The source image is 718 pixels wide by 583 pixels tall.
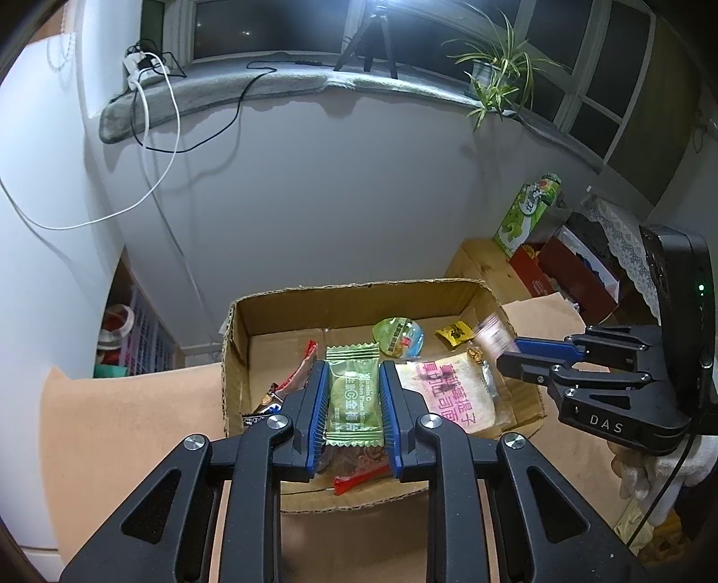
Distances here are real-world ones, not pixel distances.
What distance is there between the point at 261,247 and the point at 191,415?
1.608 ft

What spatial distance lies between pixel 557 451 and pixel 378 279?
71.3 cm

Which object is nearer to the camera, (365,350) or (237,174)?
(365,350)

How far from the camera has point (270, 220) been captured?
1.894 feet

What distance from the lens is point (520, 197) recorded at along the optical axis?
72.3 centimetres

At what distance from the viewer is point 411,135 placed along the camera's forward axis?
499 millimetres

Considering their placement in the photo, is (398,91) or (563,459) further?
(398,91)

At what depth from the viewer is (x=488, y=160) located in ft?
1.96

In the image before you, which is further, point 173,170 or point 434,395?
point 173,170

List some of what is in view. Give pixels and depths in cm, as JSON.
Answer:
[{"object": "blurred pink packet", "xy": [492, 334], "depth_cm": 17.5}, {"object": "green jelly cup", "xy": [400, 337], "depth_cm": 26.2}, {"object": "yellow candy", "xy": [456, 334], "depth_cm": 28.1}, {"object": "open cardboard box", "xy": [350, 289], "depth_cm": 24.3}, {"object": "green carton", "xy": [530, 211], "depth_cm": 70.2}, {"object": "pink-labelled bag", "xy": [449, 395], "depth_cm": 21.6}]

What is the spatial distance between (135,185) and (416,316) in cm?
56.3

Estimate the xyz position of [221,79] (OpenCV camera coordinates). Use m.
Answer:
(-0.218, -0.358, 0.306)

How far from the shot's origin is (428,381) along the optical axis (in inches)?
8.78

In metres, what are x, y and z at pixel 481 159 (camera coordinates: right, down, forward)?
(0.326, -0.354, 0.589)

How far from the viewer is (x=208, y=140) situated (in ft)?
1.27

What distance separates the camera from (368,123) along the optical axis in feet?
1.51

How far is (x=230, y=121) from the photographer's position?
375 mm

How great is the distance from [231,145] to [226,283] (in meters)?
0.38
